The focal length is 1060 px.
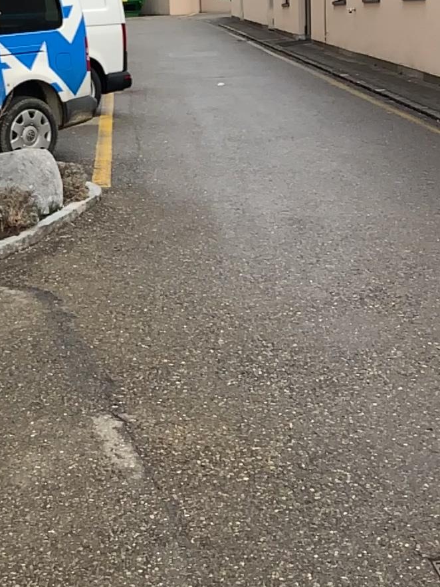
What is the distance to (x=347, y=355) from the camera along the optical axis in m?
4.41

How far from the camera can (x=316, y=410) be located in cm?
388

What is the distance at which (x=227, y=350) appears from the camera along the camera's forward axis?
14.5 feet

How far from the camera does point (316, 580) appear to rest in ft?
9.33

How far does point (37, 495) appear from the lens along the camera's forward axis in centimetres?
326

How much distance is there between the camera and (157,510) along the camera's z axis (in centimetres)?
319

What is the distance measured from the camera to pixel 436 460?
3535 mm
